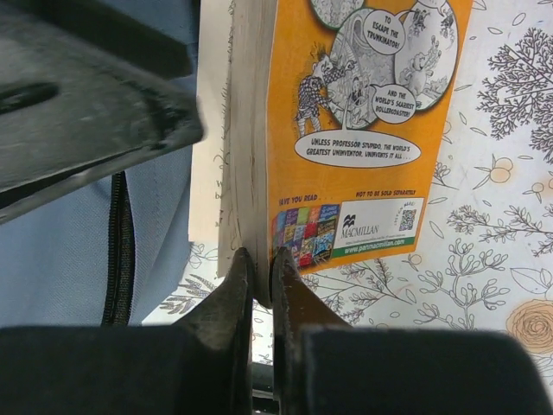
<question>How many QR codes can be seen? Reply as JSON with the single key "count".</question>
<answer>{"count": 1}</answer>
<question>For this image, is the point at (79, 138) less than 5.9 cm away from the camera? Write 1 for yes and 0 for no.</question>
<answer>0</answer>
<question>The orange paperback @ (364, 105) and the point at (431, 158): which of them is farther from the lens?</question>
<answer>The point at (431, 158).</answer>
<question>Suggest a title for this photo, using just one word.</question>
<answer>Paperback</answer>
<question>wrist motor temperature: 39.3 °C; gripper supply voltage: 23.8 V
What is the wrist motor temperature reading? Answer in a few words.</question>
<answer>39.3 °C</answer>
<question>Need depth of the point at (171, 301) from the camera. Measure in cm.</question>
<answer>27.7 cm.</answer>
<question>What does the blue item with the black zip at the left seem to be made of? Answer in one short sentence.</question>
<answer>It seems to be made of woven fabric.</answer>
